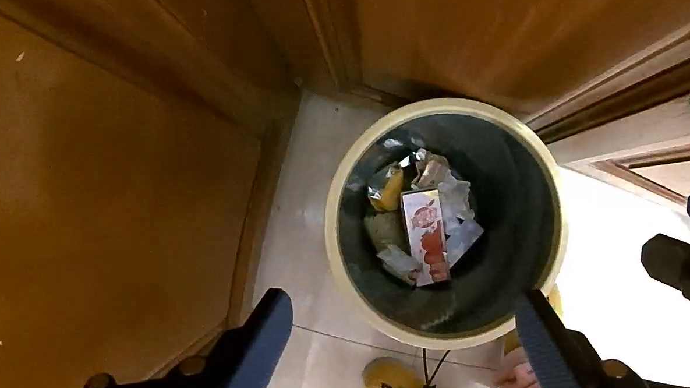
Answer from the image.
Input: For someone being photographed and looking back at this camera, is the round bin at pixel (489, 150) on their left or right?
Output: left
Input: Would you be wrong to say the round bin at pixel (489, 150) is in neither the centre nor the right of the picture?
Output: yes
